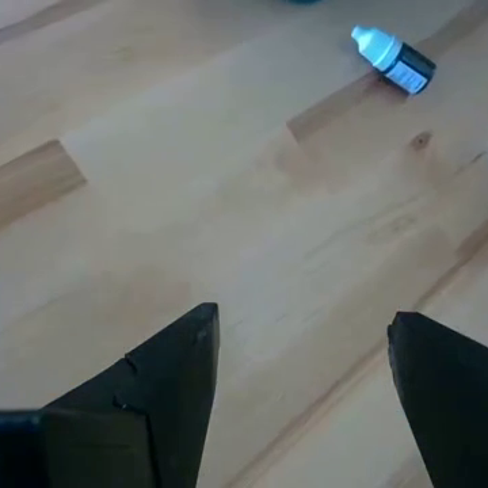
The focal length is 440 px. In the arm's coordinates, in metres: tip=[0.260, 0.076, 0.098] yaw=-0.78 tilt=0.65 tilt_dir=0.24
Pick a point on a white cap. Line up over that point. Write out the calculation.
White cap: pixel (380, 46)
Going straight down, the gripper lands at: (211, 329)
Offset right in the image ≈ 0.078 m
Offset up in the image ≈ 0.145 m
Image right, in the arm's axes = (cos(yaw), sin(yaw)) = (cos(-0.78), sin(-0.78)) = (0.711, -0.703)
Image up, in the arm's axes = (-sin(yaw), cos(yaw)) = (0.703, 0.711)
Move = offset right × image right + offset up × image up = 0.078 × (0.711, -0.703) + 0.145 × (0.703, 0.711) = (0.157, 0.048) m
Target = tip + move = (0.260, 0.076) + (0.157, 0.048) = (0.417, 0.124) m
Distance to move = √(0.157² + 0.048²) = 0.164 m
Lined up already (within 0.02 m)? 0.164 ≥ 0.02, so no
